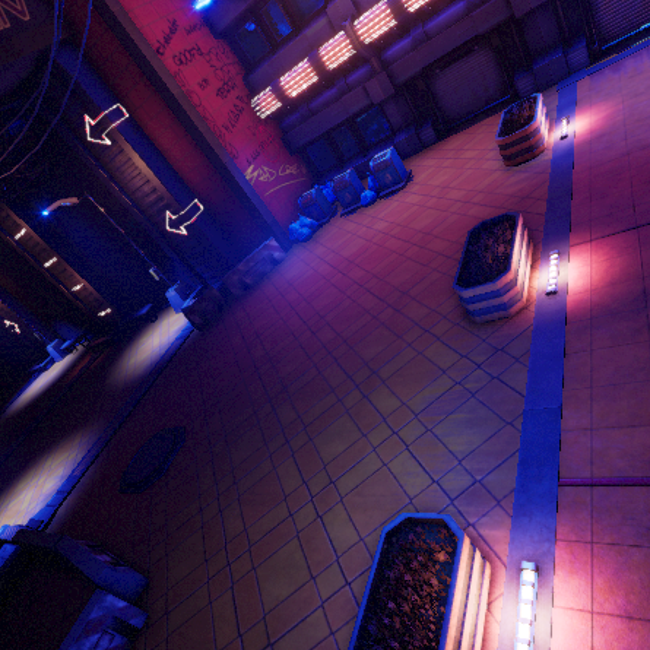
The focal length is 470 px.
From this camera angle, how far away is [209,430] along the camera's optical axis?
11.3 metres

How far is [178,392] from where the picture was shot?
1426 cm

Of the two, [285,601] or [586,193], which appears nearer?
[285,601]

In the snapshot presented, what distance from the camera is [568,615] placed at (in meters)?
4.33

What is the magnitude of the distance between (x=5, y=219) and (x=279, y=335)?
1746cm

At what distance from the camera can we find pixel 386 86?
56.0 feet

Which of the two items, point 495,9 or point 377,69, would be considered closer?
point 495,9

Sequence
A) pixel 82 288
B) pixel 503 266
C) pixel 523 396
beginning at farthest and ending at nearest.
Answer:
pixel 82 288, pixel 503 266, pixel 523 396

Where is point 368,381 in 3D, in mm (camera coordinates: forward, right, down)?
(9105, 863, 1152)

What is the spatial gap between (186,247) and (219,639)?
15.7 m

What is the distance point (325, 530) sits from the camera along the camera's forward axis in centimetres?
687

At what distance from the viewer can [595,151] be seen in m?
10.8

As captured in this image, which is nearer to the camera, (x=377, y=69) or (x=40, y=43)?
(x=40, y=43)

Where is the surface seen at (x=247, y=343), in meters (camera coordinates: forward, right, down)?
(13.98, -2.31, 0.62)

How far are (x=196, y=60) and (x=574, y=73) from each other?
40.4ft

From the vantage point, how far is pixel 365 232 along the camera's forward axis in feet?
49.8

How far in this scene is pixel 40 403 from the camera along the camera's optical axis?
23.6 m

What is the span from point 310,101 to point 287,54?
1795 mm

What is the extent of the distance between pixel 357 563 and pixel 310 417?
357cm

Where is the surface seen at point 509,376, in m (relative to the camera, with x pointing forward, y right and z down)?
(7.16, 2.85, 0.82)

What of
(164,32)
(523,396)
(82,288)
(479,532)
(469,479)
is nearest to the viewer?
(479,532)

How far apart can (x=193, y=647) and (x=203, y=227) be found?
14.8 metres

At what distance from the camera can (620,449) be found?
17.5 feet
